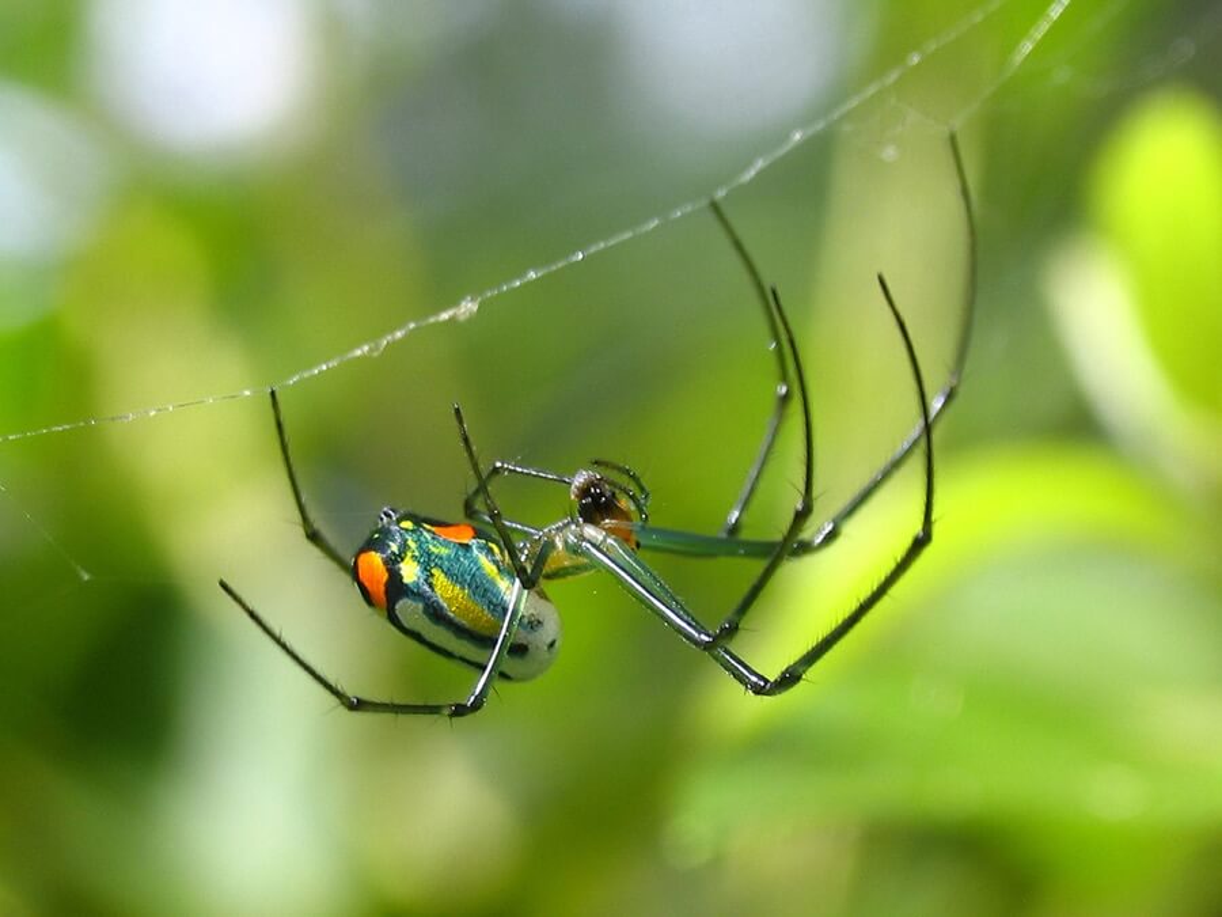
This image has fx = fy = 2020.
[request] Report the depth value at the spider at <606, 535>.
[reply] It's about 5.0 centimeters away.
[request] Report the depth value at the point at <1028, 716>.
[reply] It's about 5.0 centimeters away.
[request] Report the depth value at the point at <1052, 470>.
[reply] It's about 5.0 centimeters away.
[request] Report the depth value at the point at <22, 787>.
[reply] It's about 5.4 centimeters away.
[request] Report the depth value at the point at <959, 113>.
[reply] It's about 6.3 centimeters away.
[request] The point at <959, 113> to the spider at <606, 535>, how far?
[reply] Looks like 2.1 centimeters.
